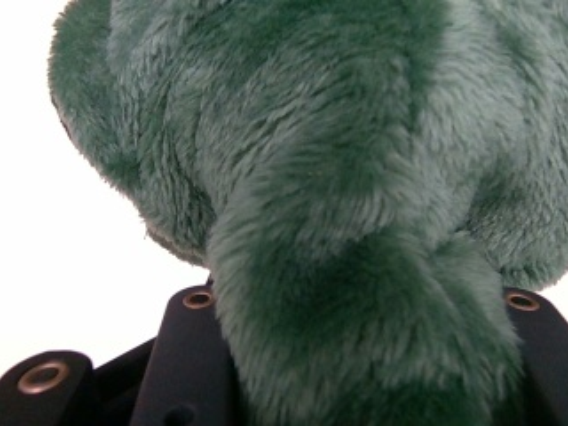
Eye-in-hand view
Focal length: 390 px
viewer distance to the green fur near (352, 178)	7 cm.
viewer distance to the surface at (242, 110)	7 cm.
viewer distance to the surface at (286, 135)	7 cm.
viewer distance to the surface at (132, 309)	24 cm.
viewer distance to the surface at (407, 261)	6 cm.
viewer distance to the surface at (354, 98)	7 cm.
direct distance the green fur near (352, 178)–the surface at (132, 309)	22 cm.
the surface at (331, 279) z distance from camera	6 cm.
